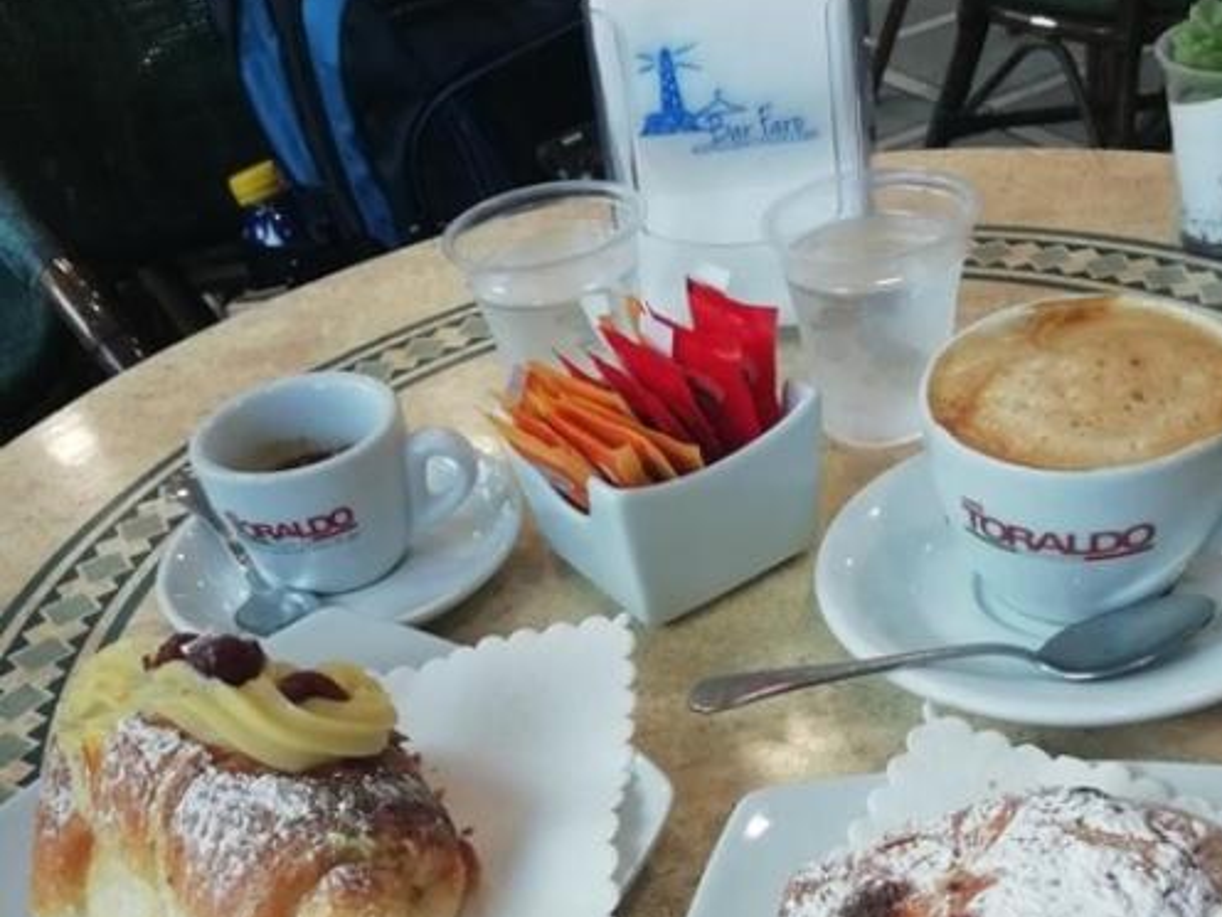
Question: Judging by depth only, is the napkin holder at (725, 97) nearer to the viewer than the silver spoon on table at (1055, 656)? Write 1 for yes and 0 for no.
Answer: 0

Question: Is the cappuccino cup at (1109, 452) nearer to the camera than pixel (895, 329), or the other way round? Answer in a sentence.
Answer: The cappuccino cup at (1109, 452) is closest.

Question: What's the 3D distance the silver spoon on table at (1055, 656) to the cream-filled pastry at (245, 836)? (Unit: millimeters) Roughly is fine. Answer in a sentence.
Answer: I'd say 223 mm.

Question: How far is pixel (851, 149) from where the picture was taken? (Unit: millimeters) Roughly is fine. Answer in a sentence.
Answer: The depth is 843 mm.

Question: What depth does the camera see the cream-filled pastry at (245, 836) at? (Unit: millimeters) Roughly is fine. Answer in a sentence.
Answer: It's roughly 611 mm from the lens.

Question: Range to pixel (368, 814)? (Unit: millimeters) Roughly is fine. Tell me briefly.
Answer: Maybe 618 mm.

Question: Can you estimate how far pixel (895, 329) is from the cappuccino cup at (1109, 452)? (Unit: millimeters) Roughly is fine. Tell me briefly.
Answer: About 160 mm apart.

